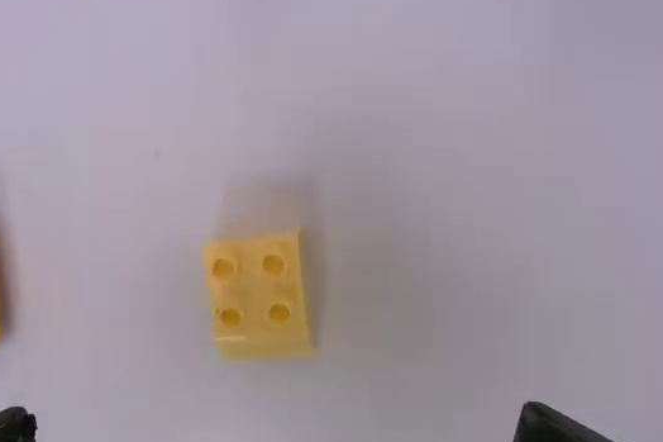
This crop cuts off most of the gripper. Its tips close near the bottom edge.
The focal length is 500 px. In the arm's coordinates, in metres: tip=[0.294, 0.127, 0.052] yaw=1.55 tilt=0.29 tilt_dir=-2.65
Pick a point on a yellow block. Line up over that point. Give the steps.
Yellow block: pixel (261, 296)
Spot straight below the gripper: (306, 320)
Gap right in the picture ≈ -0.014 m
Gap up in the picture ≈ 0.008 m
Picture right, in the arm's axes = (cos(yaw), sin(yaw)) = (cos(1.55), sin(1.55)) = (0.021, 1.000)
Picture up, in the arm's axes = (-sin(yaw), cos(yaw)) = (-1.000, 0.021)
Move = gap right × picture right + gap up × picture up = -0.014 × (0.021, 1.000) + 0.008 × (-1.000, 0.021) = (-0.008, -0.014) m
Target = tip + move = (0.294, 0.127) + (-0.008, -0.014) = (0.286, 0.113) m
Length of the move = √((-0.008)² + (-0.014)²) = 0.016 m
Lined up before moving (within 0.02 m)? 0.016 < 0.02, so yes
